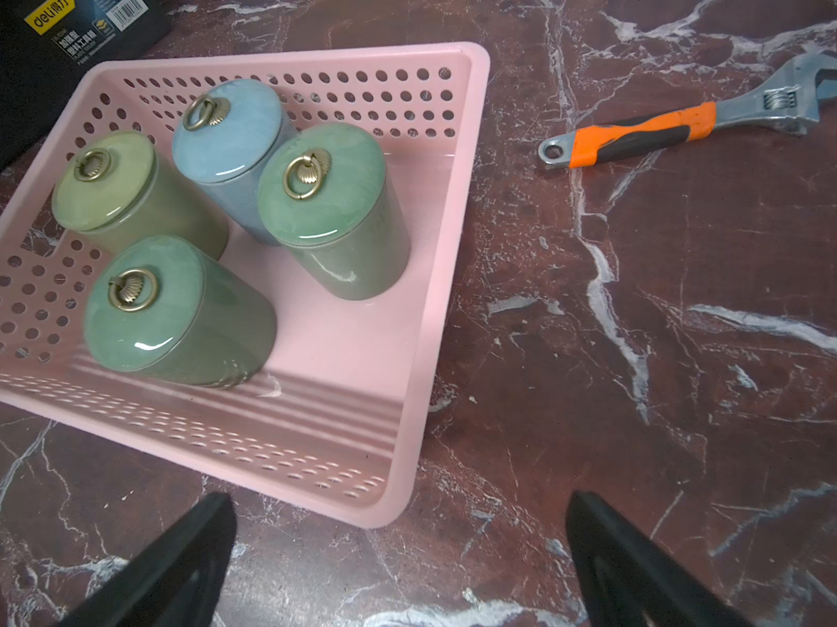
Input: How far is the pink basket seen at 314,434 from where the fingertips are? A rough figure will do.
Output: 16 cm
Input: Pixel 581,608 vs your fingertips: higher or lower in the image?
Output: lower
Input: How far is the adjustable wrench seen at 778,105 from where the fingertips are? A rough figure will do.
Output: 35 cm
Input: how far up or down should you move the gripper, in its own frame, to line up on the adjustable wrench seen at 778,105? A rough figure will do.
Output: 10 cm up
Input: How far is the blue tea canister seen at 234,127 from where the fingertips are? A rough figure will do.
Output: 23 cm
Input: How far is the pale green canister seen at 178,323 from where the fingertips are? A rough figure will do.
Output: 16 cm
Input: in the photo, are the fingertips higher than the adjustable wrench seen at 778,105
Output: no
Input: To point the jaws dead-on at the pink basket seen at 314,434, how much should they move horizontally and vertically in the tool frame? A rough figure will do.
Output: 6 cm left; 9 cm down
